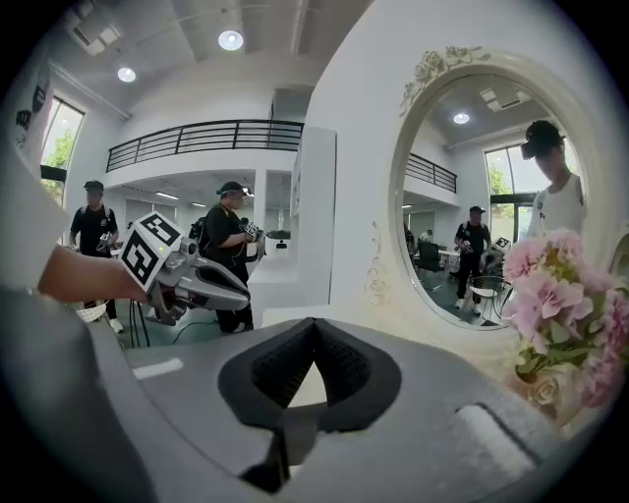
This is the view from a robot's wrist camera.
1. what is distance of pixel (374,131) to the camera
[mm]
Around 470 mm
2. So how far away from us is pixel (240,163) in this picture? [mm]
Around 2629 mm
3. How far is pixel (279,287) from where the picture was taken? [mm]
Around 1019 mm
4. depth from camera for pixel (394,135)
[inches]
Around 14.3 in
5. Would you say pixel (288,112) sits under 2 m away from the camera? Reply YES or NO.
NO
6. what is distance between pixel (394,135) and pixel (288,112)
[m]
Around 4.031 m
